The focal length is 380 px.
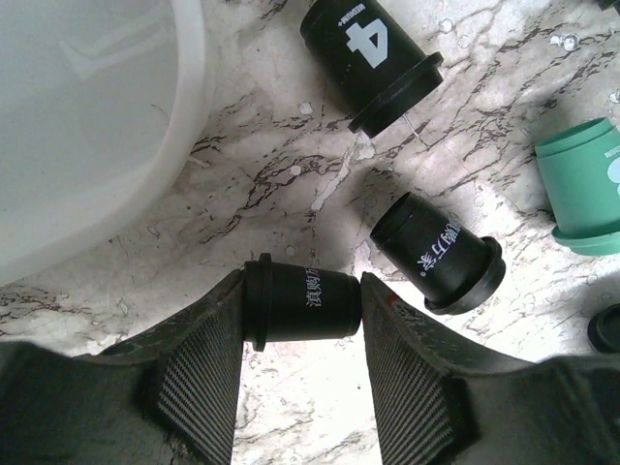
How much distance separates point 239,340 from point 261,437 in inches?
3.75

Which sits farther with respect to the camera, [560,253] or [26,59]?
[560,253]

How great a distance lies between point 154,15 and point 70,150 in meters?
0.060

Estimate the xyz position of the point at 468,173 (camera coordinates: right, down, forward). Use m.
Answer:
(0.065, -0.024, 0.154)

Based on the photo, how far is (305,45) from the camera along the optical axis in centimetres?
12.8

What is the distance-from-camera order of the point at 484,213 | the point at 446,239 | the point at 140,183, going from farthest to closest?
the point at 484,213 → the point at 446,239 → the point at 140,183

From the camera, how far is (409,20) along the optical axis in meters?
0.137

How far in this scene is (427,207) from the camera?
14.0cm

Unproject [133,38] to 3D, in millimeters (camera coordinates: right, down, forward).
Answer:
(-63, -70, 134)

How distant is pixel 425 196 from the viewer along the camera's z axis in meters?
0.156

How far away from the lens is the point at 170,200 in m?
0.154

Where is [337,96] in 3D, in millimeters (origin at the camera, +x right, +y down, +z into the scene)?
(11, -52, 144)

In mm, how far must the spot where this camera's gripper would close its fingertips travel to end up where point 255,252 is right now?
23

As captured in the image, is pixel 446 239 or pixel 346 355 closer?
pixel 446 239

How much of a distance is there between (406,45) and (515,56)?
5.6 cm

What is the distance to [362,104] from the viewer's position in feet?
0.391

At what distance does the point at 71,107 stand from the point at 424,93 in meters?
0.127

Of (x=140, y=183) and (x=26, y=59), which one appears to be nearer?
(x=140, y=183)

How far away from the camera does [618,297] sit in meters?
0.171

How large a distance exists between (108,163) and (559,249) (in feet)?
0.628

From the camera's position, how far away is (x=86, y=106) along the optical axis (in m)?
0.141

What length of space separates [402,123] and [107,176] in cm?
11.8

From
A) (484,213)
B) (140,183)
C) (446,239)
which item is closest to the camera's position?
(140,183)

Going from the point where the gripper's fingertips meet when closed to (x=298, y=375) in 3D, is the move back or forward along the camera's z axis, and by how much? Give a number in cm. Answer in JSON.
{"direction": "forward", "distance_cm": 2.9}

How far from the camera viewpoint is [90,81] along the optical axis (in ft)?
0.454

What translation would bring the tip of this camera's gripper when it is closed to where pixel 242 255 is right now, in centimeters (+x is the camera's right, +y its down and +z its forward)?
(-2.2, -0.9, 1.2)

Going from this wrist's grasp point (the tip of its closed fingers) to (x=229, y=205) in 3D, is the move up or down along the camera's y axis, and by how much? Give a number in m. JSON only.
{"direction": "up", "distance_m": 0.029}
